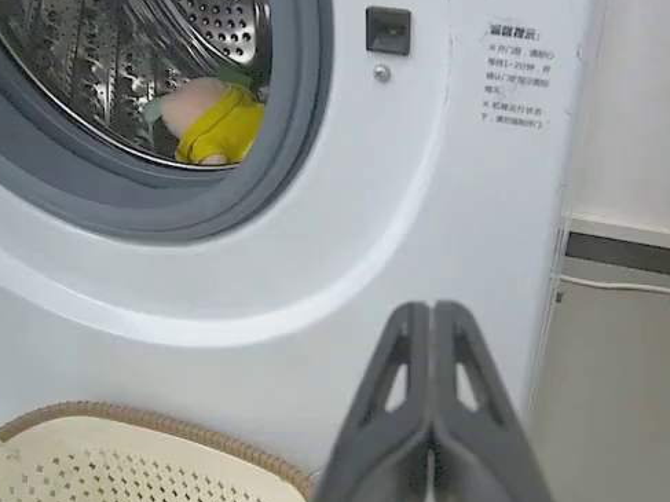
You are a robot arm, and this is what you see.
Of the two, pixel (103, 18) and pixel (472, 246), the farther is pixel (103, 18).
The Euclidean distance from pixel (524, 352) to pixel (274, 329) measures 0.174 metres.
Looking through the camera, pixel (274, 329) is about 0.471 metres away.
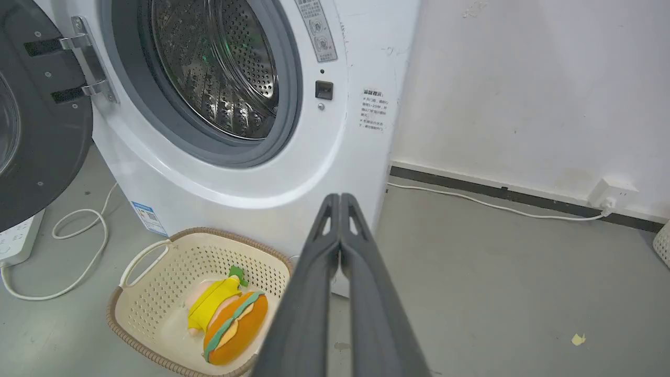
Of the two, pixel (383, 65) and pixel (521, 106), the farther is pixel (521, 106).
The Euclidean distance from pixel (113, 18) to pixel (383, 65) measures 0.407 metres.
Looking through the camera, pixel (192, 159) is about 0.493 metres away.
